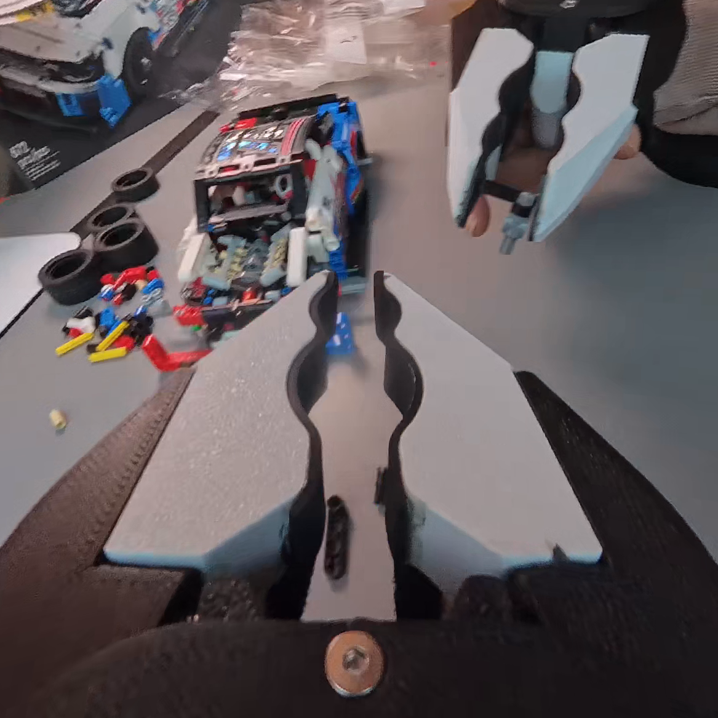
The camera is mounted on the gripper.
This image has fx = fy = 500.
Checking: how far is the part-built lego car near column 285, row 207 from pixel column 130, row 639? Measure in millimeters.
Answer:
266
In terms of distance to the camera, which is greater: pixel column 271, row 189 or the part-built lego car near column 285, row 207?
Answer:
pixel column 271, row 189
depth from camera for pixel column 520, row 360
Measure in millimeters.
Answer:
247
